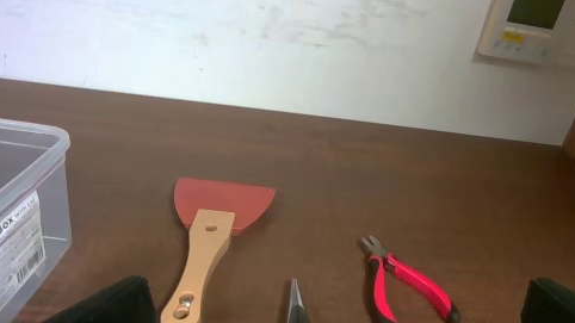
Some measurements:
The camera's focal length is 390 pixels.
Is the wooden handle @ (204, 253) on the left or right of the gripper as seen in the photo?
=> left
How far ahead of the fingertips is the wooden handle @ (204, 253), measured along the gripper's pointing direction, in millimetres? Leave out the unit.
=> 179
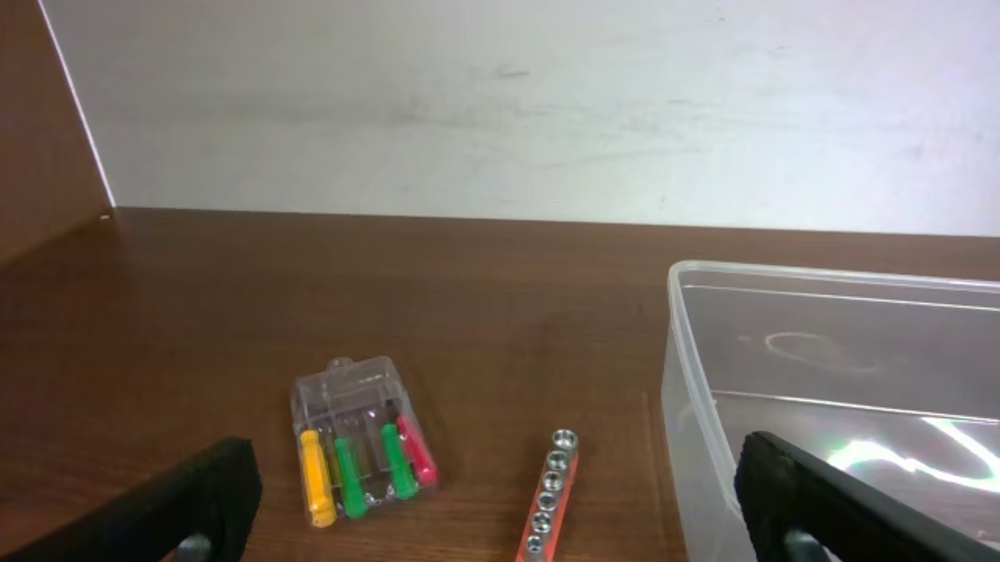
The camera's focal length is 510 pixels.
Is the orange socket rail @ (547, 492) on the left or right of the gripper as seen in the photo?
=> right
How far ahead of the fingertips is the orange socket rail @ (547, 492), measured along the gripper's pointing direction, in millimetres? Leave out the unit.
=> 126
